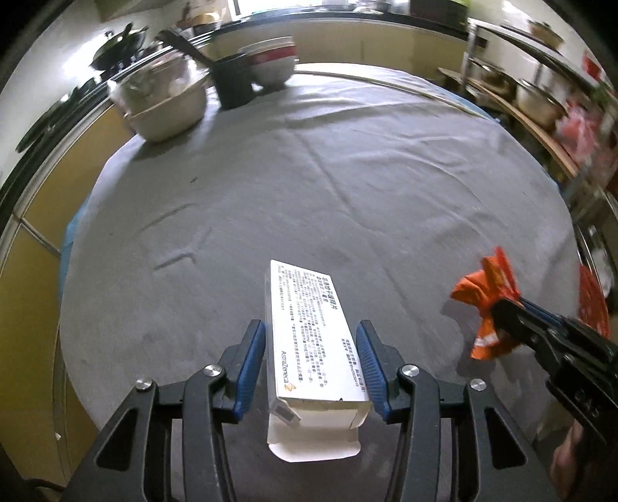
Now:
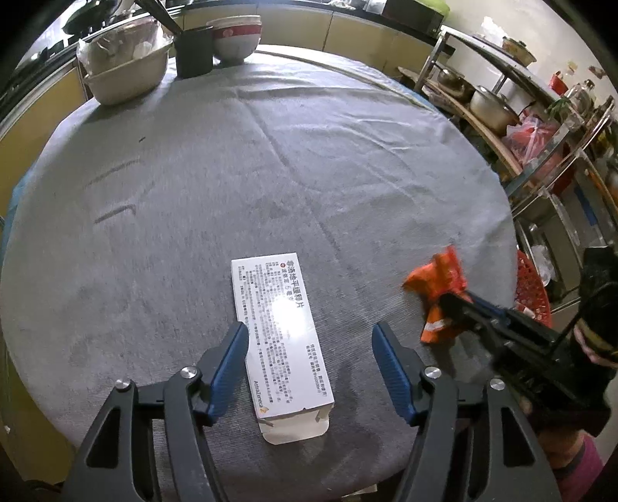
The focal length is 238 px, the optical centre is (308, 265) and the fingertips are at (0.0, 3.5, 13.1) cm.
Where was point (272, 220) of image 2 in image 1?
[336, 268]
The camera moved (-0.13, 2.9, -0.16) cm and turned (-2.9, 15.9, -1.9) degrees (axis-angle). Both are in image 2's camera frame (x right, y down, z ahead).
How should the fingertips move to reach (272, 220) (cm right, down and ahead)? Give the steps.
Match in image 1: (336, 268)
Lens distortion: small
With the camera's turn undone = (336, 268) rotated by (2.9, -15.9, 1.9) degrees = (270, 256)
Shift in y = 256 - 220 = 36 px
Pixels from centre = 256 - 265 = -9 px
Depth = (focal length * move down - pixels from centre * move ahead) / shift = (238 * 2.9 - (-9) * (-0.16)) / 36 = (690.2 - 1.44) / 36 = 688.76 / 36 = 19.1 cm
Right of the camera = (x - centre x) * depth / focal length = (272 - 308) * 19.1 / 238 = -2.9 cm
Down from the camera = (y - centre y) * depth / focal length = (220 - 265) * 19.1 / 238 = -3.6 cm
From the fingertips = (right, down, depth) - fingertips = (-2.9, -3.6, 19.1) - (0.0, 3.5, 13.1) = (-2.9, -7.1, 6.0) cm
Between the fingers? no
